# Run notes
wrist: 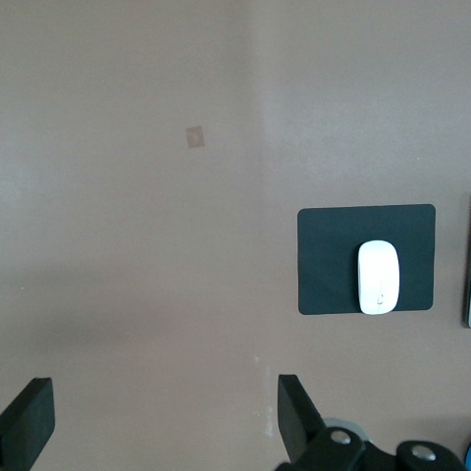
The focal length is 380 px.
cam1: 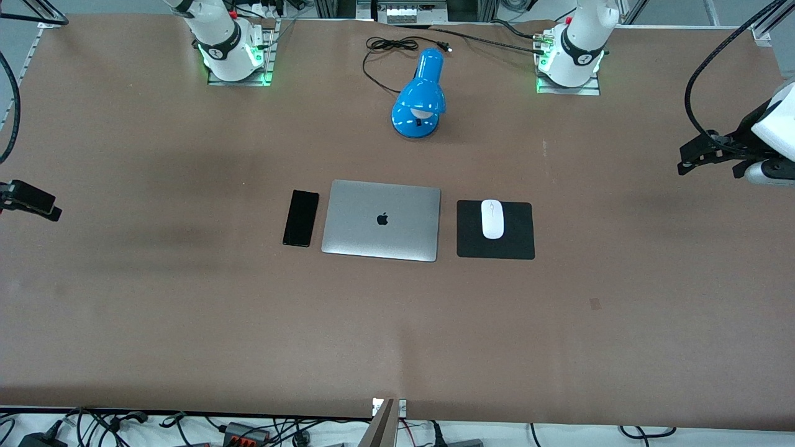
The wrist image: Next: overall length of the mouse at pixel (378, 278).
Judging from the image, the mouse at pixel (378, 278) is about 10.8 cm long.
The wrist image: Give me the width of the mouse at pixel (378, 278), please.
To grasp the mouse at pixel (378, 278), the gripper must open about 6.0 cm.
